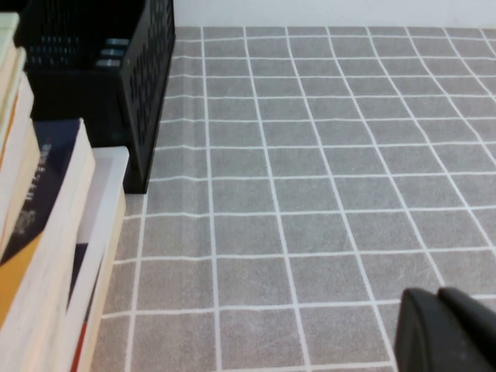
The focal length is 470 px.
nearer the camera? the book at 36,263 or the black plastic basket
The book.
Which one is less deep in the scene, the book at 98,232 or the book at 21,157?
The book at 21,157.
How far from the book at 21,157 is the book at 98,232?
7.0 cm.
